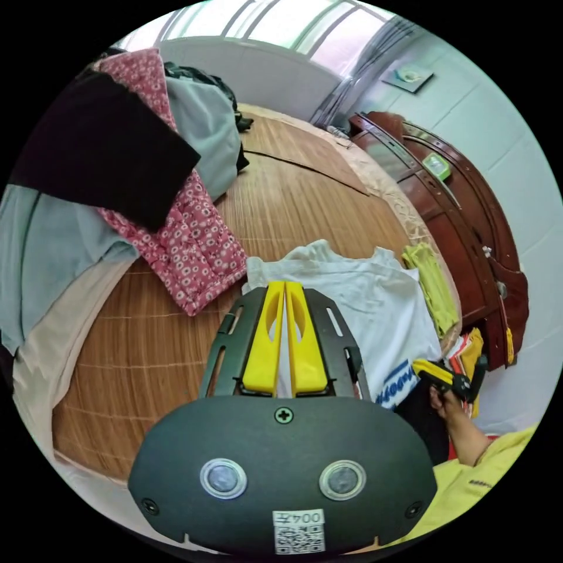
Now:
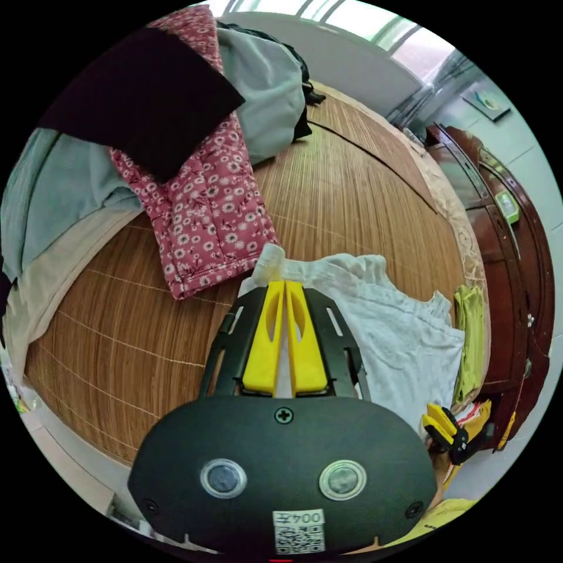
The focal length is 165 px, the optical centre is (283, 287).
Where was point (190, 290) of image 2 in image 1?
[200, 306]
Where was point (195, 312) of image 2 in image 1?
[206, 322]
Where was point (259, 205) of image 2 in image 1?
[229, 235]
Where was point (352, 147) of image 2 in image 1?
[283, 164]
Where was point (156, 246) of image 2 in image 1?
[160, 283]
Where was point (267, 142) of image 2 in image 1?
[219, 183]
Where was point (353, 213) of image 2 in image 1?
[296, 220]
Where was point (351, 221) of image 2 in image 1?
[296, 227]
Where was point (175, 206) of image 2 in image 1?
[170, 249]
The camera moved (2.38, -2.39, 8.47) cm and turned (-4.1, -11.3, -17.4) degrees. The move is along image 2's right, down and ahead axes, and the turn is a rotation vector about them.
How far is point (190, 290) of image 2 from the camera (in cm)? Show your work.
Same point in image 1: (200, 306)
Lens distortion: too large to triangulate
Estimated depth ~ 16.3 cm
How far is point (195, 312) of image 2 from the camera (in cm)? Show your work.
Same point in image 1: (206, 322)
Lens distortion: too large to triangulate
Estimated depth ~ 17.9 cm
